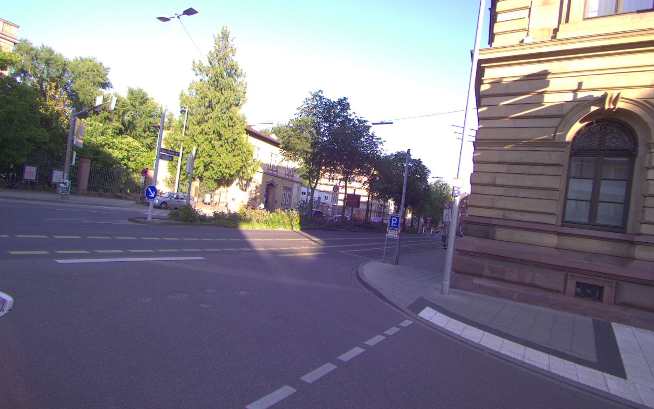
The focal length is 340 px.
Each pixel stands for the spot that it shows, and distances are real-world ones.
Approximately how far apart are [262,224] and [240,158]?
764 inches

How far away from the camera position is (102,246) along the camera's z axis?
7988 mm

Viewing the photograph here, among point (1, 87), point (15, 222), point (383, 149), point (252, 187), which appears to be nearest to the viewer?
point (15, 222)

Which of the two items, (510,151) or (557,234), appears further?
(510,151)

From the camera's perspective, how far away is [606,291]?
6.97m

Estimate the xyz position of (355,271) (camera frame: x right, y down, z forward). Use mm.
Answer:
(851, 1734, 10482)

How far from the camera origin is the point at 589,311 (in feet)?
22.9

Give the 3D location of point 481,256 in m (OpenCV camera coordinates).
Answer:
(3.74, 0.99, 8.19)

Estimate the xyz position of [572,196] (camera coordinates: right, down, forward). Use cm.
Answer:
(577, -39, 796)

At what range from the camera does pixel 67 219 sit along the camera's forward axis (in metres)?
12.1

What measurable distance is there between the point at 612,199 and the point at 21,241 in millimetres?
13106

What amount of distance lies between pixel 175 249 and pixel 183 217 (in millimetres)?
6591

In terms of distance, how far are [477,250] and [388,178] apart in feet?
98.4

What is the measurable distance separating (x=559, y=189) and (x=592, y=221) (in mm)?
1105

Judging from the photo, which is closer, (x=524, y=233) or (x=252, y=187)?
(x=524, y=233)

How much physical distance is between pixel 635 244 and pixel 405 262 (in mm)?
7038

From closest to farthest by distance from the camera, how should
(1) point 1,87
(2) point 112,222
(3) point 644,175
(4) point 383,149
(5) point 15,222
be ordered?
(3) point 644,175 < (5) point 15,222 < (2) point 112,222 < (1) point 1,87 < (4) point 383,149

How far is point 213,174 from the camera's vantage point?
124 feet

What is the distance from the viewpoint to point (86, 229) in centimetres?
1025

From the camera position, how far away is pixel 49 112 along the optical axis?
26818 millimetres

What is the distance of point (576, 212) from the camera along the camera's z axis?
7.90 meters

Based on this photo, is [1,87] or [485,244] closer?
[485,244]

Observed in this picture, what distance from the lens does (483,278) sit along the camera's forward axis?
8.16 m
